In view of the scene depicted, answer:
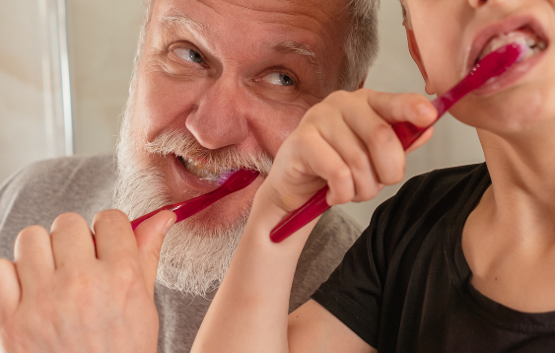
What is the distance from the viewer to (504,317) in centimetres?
53

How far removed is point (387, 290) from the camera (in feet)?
2.08

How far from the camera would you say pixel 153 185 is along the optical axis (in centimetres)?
90

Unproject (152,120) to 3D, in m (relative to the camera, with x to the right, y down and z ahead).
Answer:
(-0.14, -0.06, 0.89)

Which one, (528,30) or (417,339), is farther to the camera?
(417,339)

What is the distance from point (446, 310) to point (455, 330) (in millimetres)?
21

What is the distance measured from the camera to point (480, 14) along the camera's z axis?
45 centimetres

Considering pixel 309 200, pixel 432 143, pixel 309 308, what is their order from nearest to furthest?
pixel 309 200, pixel 309 308, pixel 432 143

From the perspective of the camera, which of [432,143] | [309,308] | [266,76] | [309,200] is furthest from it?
[432,143]

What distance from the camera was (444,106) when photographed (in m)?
0.45

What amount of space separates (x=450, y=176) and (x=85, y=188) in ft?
1.90

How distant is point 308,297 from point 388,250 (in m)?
0.21

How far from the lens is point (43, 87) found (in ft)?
5.26

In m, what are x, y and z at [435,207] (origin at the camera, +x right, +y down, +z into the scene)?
(0.13, 0.03, 0.66)

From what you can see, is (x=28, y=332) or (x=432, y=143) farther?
(x=432, y=143)

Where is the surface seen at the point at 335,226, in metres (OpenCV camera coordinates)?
(0.07, 0.06, 0.92)

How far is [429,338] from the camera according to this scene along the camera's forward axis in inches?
22.5

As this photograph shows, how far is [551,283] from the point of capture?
0.52 m

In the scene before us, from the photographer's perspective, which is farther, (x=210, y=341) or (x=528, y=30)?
(x=210, y=341)

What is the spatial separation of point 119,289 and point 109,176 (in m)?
0.56

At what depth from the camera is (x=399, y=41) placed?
4.31 ft

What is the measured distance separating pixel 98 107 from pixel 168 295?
74cm

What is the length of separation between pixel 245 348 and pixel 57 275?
0.14 m
